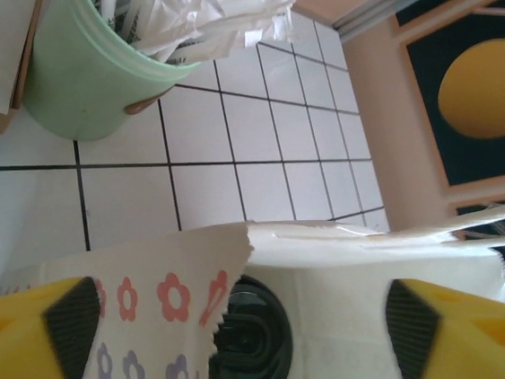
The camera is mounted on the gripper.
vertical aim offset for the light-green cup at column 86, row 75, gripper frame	Up by 0.019 m
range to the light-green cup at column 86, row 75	0.244 m
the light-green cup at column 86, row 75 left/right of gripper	Left
